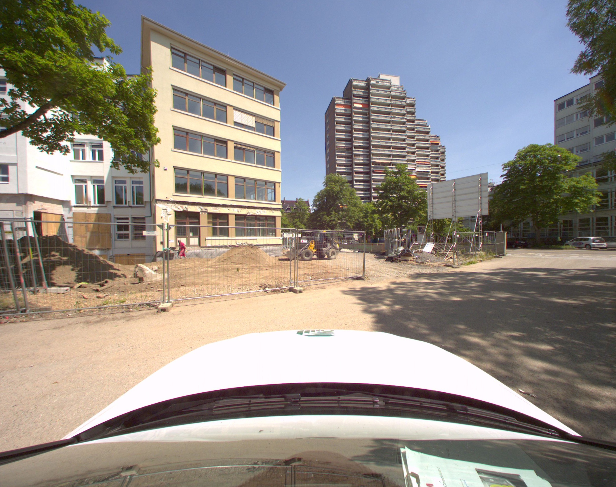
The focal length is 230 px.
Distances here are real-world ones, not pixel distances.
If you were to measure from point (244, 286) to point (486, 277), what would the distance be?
30.8 feet

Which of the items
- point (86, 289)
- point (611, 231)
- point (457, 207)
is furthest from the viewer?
point (611, 231)

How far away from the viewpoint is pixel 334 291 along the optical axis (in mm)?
7207

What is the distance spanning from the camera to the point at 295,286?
24.4ft

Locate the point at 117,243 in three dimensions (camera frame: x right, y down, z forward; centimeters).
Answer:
(-2156, 16, 2550)

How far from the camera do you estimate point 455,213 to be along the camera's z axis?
21.0 meters

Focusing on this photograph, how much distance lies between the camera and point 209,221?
2422 centimetres

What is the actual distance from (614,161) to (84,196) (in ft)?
125

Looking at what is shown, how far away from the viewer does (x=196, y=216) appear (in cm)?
2867

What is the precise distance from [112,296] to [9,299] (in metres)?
1.86

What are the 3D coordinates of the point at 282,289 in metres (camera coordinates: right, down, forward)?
(-0.99, 1.54, 7.61)

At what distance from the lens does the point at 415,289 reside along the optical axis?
7302 millimetres

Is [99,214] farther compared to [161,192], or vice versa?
[99,214]

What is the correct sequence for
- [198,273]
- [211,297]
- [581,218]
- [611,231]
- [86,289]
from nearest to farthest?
[211,297] → [86,289] → [198,273] → [611,231] → [581,218]

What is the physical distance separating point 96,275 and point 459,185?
25.7 meters

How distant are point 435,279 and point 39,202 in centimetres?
3421

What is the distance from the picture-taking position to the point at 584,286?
7079 mm

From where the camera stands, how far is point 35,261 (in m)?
8.69

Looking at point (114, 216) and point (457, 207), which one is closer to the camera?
point (457, 207)

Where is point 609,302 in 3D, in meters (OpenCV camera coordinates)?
(6.85, 1.36, 5.31)

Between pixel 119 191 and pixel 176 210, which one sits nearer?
pixel 176 210

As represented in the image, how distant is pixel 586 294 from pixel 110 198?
35.4m

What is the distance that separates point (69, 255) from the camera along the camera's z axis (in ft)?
31.4
